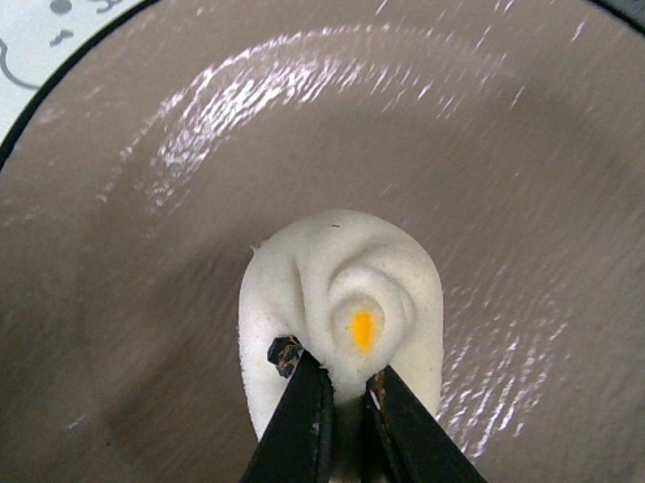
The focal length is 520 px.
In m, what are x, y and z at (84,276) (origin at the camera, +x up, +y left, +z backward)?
(-0.010, 0.065, -0.137)

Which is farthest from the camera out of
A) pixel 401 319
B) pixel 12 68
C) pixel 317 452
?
pixel 12 68

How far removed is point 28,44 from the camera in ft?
0.727

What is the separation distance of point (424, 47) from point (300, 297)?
11.7 cm

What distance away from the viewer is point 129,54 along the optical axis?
0.151 meters

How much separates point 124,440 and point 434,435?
82mm

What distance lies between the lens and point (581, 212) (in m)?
0.158

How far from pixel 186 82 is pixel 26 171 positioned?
0.180 feet

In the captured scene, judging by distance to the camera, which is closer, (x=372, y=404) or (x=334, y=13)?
(x=372, y=404)

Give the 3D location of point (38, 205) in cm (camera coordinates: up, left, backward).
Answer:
(1.0, 7.6, -13.3)

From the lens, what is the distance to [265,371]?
0.312 ft

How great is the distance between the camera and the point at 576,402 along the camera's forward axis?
135mm

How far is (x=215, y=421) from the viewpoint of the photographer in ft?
0.430

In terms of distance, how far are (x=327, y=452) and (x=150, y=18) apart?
137 millimetres

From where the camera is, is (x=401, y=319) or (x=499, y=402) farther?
(x=499, y=402)

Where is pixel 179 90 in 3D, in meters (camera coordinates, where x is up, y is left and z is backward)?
(0.047, 0.045, -0.160)

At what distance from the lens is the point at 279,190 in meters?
0.164

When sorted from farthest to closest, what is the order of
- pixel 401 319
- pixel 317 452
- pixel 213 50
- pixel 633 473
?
pixel 213 50
pixel 633 473
pixel 401 319
pixel 317 452

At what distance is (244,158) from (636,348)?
0.399ft

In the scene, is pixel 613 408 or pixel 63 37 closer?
pixel 613 408

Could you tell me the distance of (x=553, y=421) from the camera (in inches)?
5.23

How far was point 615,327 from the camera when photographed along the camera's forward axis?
0.143m

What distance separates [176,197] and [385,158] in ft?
0.219
